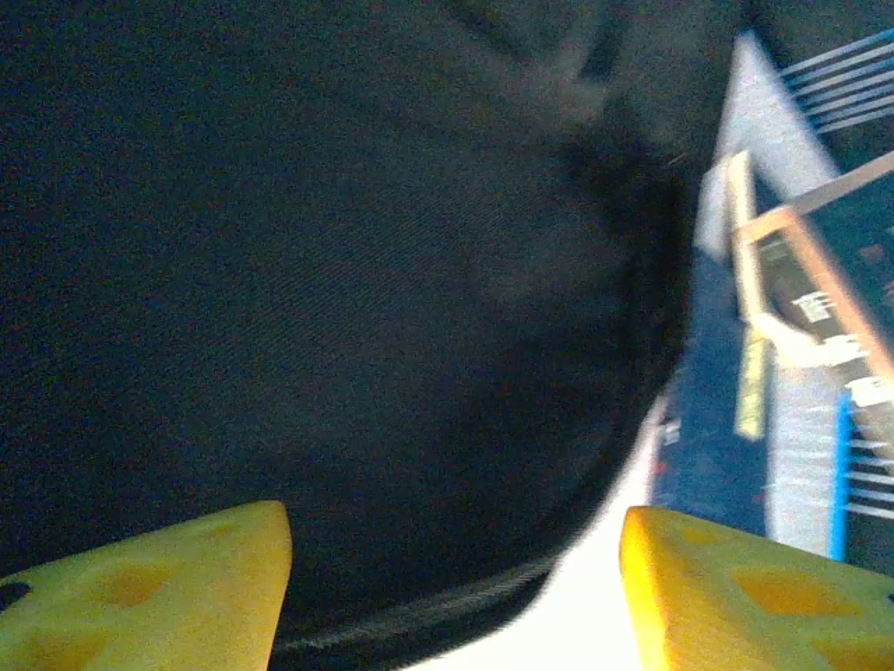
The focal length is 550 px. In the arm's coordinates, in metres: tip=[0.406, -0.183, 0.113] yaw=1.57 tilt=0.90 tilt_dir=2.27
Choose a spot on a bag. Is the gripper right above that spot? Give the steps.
Bag: at (345, 259)
Spot straight below the gripper: (243, 463)
Error right in the picture: about 0.031 m
Error up in the picture: about 0.064 m
Picture right, in the arm's axes = (cos(yaw), sin(yaw)) = (cos(1.57), sin(1.57)) = (0.001, 1.000)
Picture up, in the arm's axes = (-sin(yaw), cos(yaw)) = (-1.000, 0.001)
Move = error right * picture right + error up * picture up = 0.031 * (0.001, 1.000) + 0.064 * (-1.000, 0.001) = (-0.064, 0.031) m
Target = tip + move = (0.406, -0.183) + (-0.064, 0.031) = (0.342, -0.152) m
Distance to move = sqrt((-0.064)^2 + 0.031^2) = 0.071 m
Lined up (within 0.02 m)? 0.071 >= 0.02, so no
